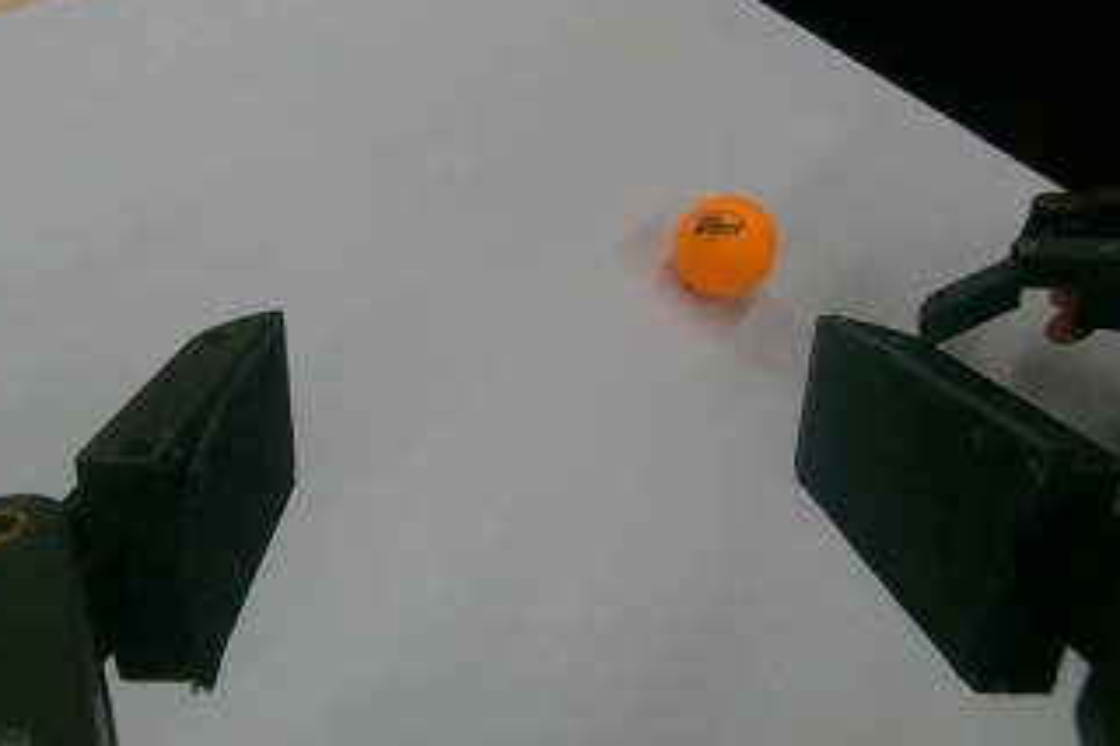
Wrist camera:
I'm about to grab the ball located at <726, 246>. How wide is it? 0.040 metres
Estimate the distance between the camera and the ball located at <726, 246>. 0.287 metres
